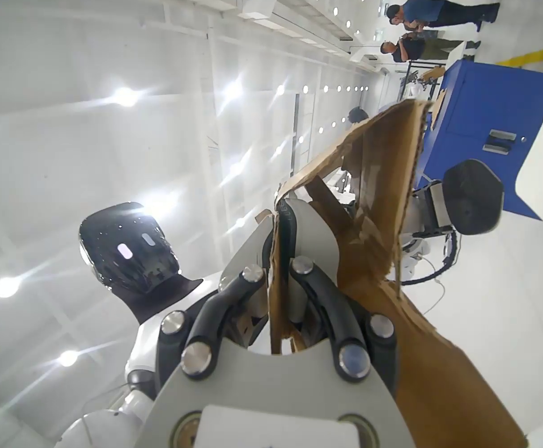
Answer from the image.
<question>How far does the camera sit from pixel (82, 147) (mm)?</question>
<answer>2805</answer>
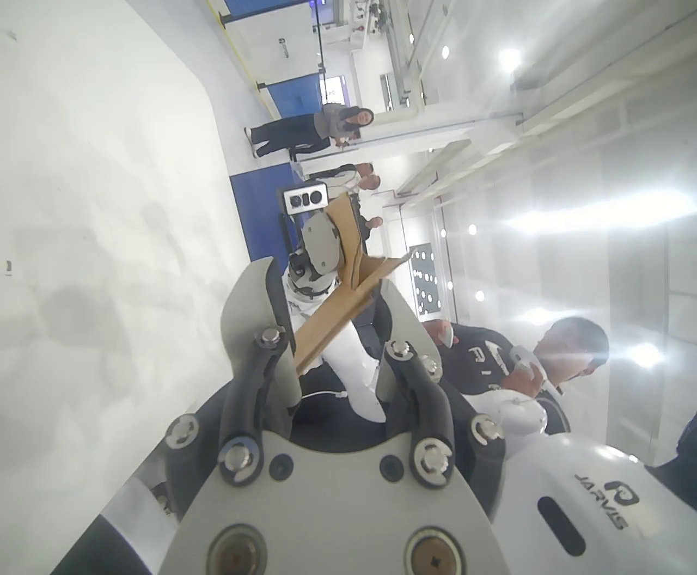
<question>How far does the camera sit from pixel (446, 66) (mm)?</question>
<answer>5173</answer>
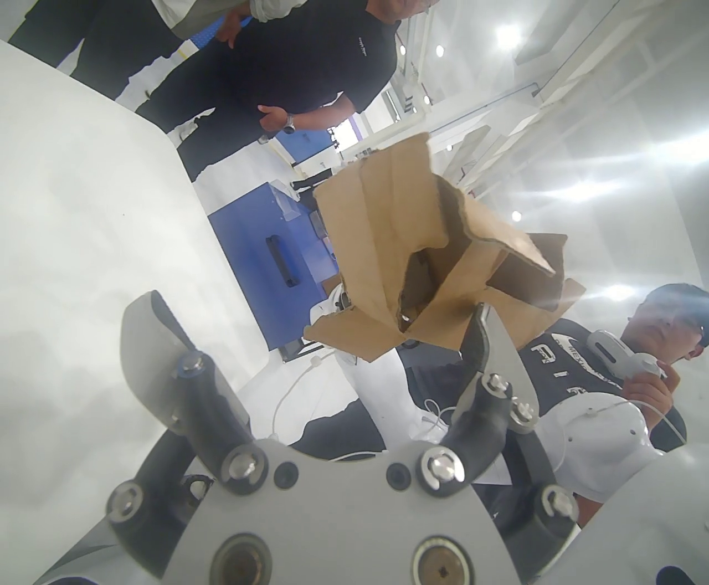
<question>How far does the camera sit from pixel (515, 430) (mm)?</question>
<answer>78</answer>
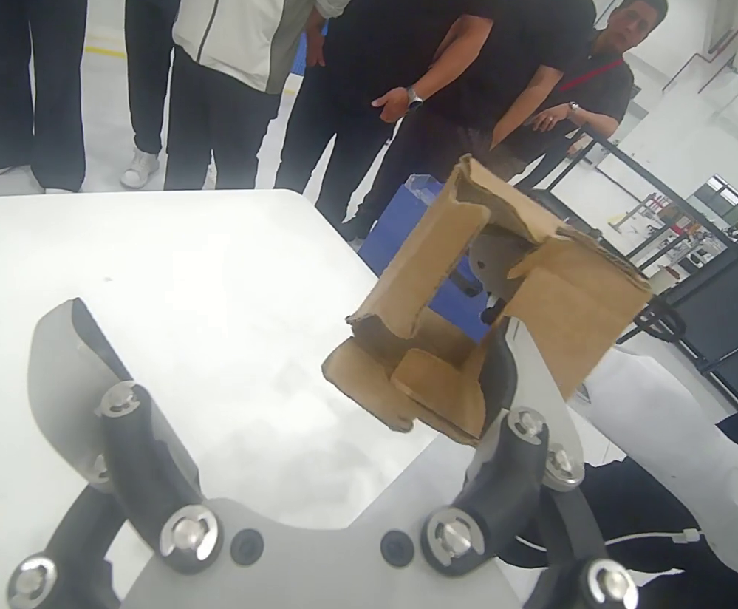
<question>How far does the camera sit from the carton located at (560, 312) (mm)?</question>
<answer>140</answer>
